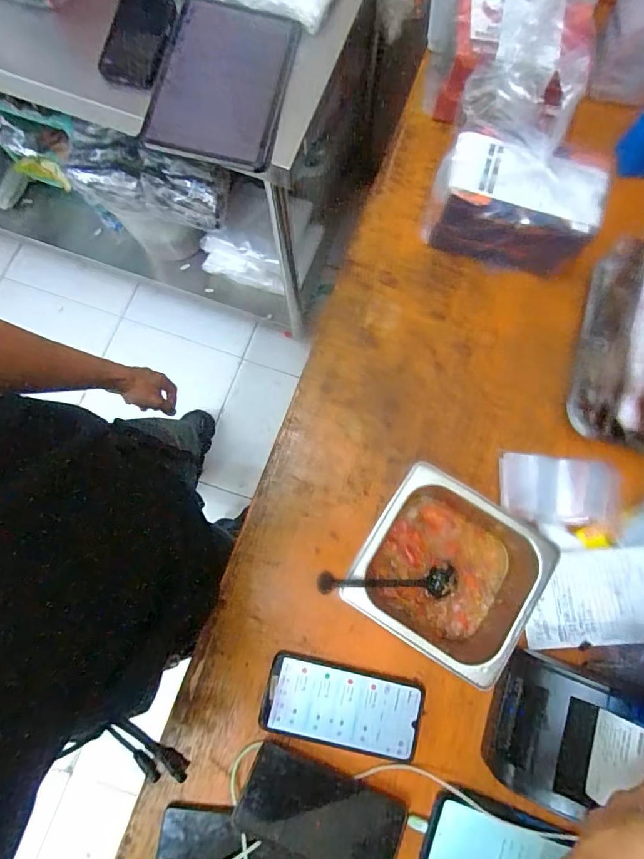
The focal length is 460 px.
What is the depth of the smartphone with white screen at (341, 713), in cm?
50.0
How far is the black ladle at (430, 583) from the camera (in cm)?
46.0
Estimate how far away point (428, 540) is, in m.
0.45
